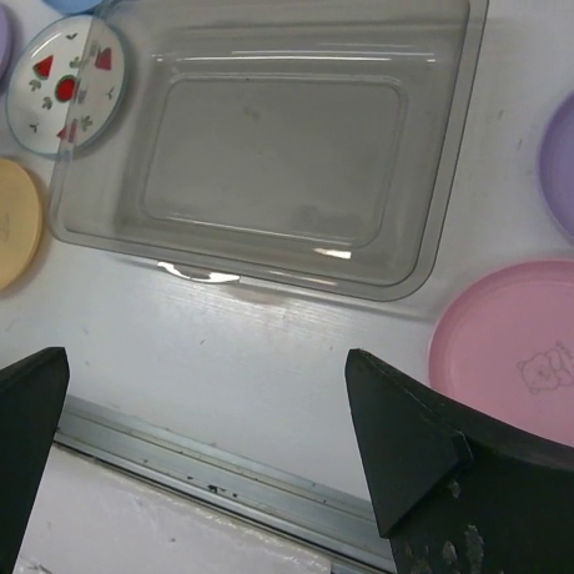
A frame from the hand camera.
If the end effector travels 0.1 meters straight along where it's pointed, does it stop short of the pink plate near (520,346)? Answer: Yes.
does the gripper need to shift right to line up with the pink plate near (520,346) Answer: Yes.
